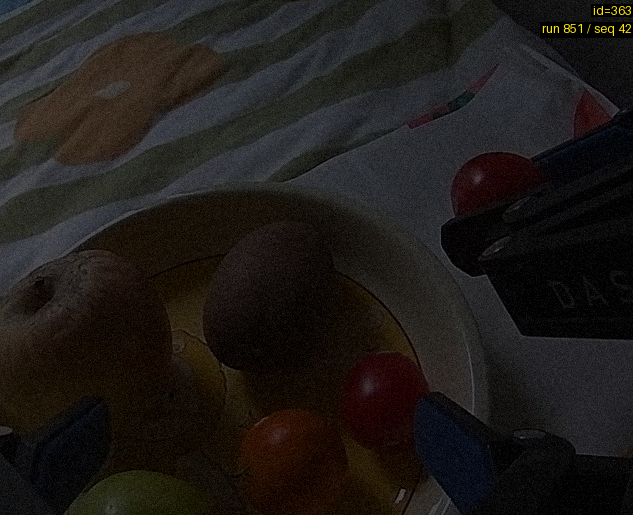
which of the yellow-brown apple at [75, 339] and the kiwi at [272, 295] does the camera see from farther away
kiwi
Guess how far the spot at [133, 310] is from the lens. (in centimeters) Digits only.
19.6
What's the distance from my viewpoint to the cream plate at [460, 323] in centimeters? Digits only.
19.9
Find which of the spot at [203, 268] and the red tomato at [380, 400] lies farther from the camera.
spot at [203, 268]
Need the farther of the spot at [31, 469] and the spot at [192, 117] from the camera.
spot at [192, 117]
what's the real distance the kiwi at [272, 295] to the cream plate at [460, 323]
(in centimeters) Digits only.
6.6
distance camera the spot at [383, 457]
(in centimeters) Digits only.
20.0
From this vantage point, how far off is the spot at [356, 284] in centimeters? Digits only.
24.8
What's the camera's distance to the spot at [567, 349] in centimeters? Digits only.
22.1
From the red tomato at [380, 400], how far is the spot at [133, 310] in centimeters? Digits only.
8.7
